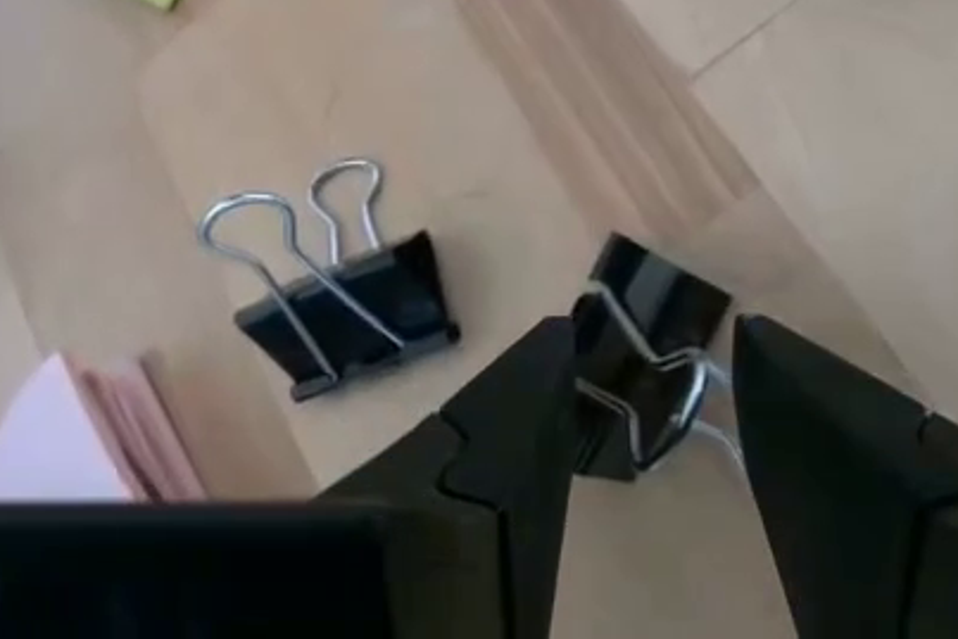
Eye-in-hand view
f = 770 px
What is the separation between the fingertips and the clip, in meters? around 0.010 m
